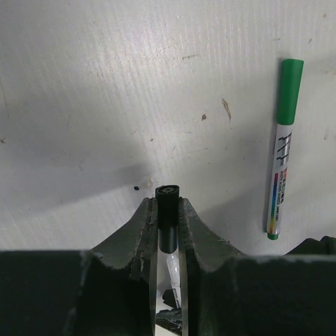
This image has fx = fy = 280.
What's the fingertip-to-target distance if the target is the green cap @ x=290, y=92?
4 in.
